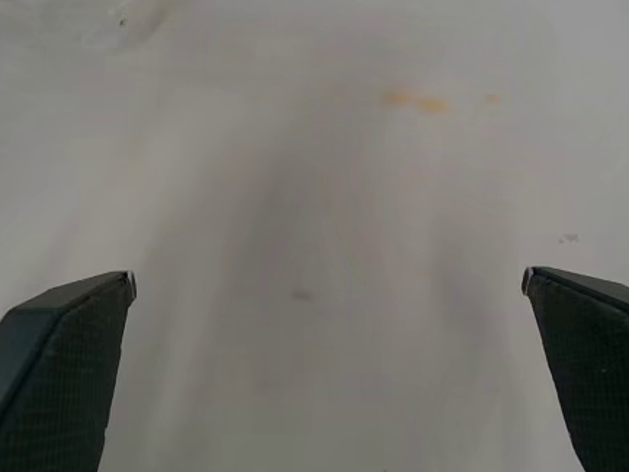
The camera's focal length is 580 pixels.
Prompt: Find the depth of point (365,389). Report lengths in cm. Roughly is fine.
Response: 14

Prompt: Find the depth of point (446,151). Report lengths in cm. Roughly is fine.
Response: 21

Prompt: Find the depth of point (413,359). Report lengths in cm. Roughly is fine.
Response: 14

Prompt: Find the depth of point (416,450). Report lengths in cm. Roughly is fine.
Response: 13

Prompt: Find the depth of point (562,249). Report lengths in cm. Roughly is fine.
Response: 17

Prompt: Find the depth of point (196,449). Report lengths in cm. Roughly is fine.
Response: 12

